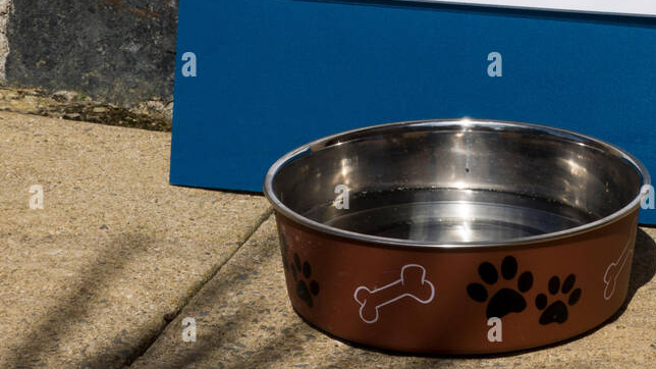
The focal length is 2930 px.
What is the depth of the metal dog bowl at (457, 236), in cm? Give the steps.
Endpoints: (264, 188), (650, 188)
Actual size ≈ 16.8 cm
Apparent size = 650 − 264 = 386 px
Depth = focal length × actual size ÷ apparent size = 2930 × 16.8 ÷ 386 = 127.5 cm
